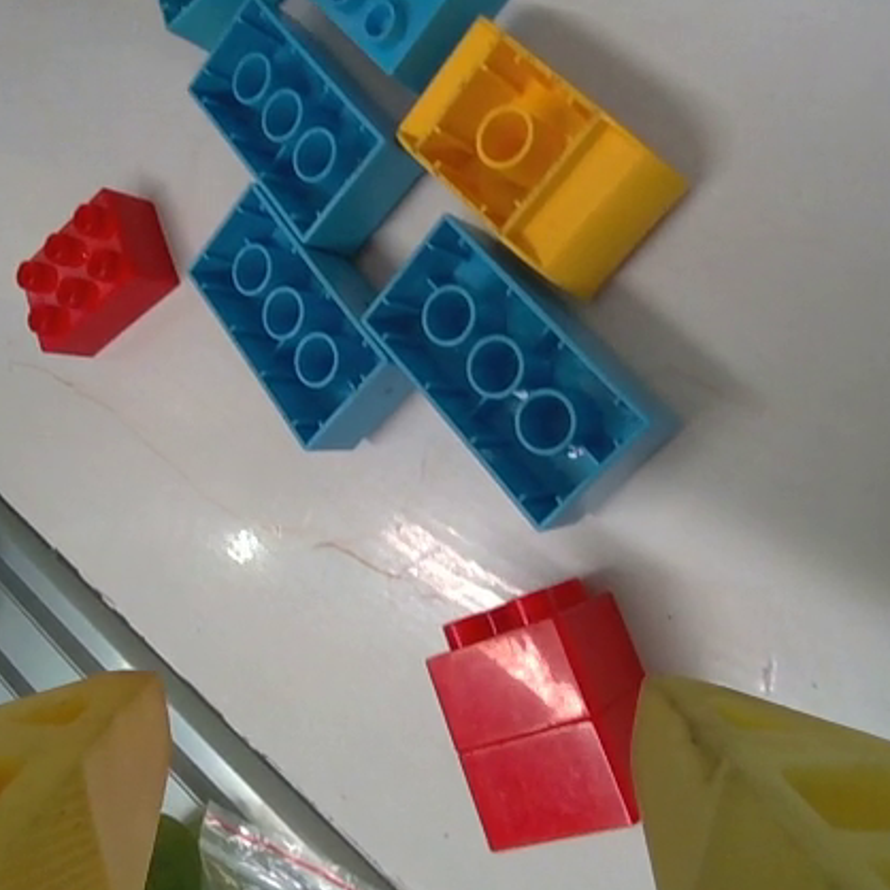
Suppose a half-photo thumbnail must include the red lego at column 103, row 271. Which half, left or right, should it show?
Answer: left
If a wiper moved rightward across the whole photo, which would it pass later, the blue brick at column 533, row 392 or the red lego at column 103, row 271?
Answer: the blue brick
